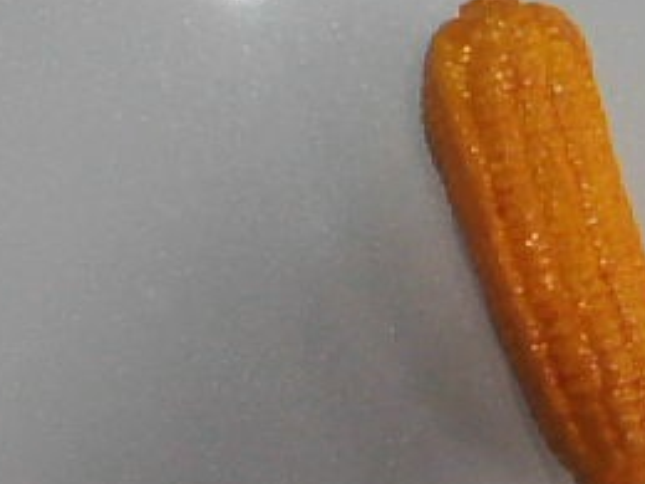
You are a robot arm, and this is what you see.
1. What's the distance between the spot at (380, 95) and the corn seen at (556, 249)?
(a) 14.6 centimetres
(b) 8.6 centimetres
b
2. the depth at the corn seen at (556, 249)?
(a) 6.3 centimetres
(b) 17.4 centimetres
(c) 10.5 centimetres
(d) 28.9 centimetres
d
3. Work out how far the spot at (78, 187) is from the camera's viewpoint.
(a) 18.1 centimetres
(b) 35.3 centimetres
b
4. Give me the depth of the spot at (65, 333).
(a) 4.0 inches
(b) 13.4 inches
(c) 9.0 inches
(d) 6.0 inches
b
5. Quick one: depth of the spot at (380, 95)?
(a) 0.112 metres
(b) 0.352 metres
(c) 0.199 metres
b
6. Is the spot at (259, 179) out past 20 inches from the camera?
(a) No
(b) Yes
a
